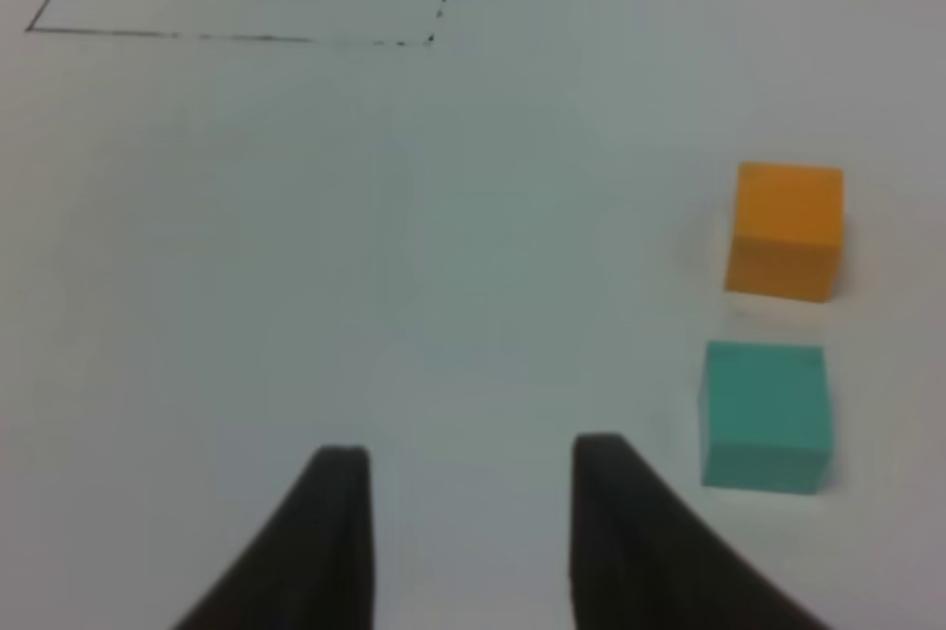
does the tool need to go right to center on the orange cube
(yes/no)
yes
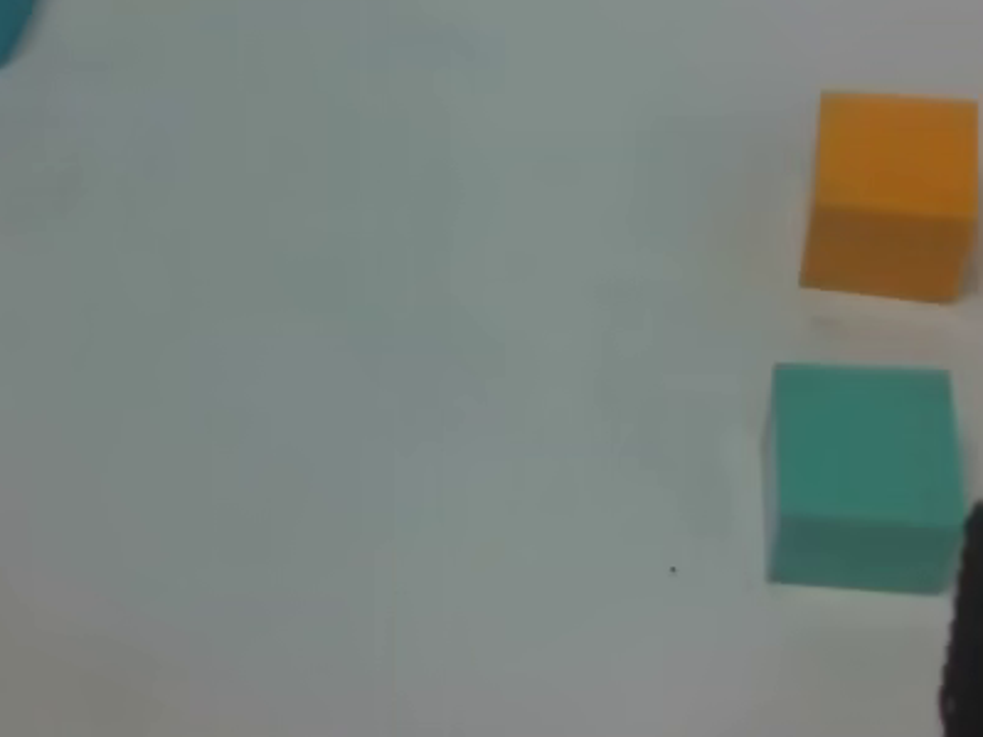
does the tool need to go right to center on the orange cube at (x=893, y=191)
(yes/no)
yes
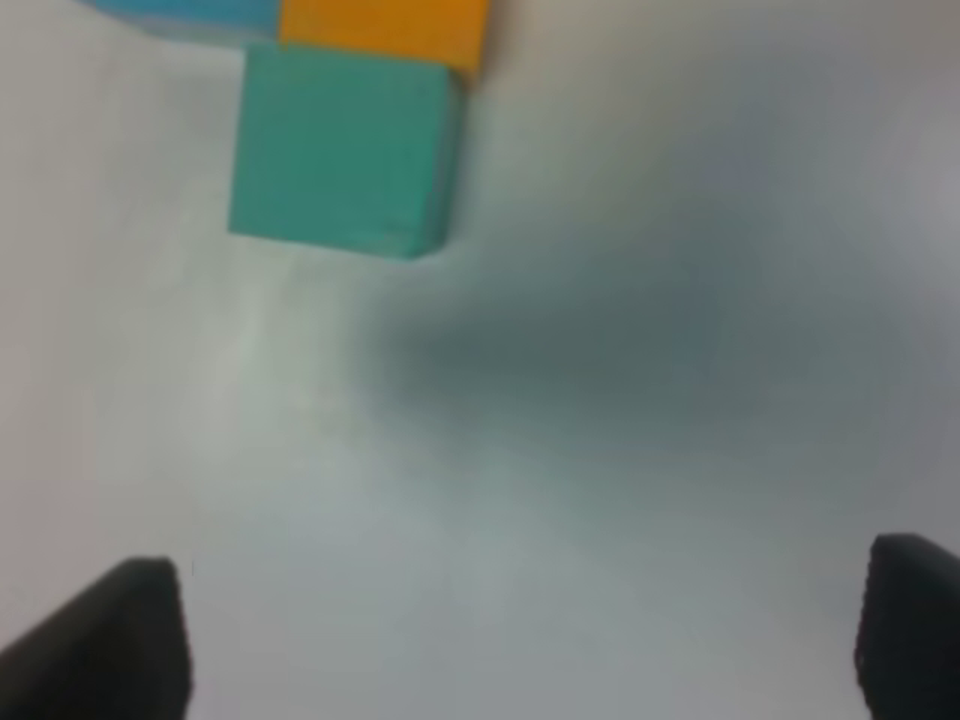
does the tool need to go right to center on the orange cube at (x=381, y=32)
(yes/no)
no
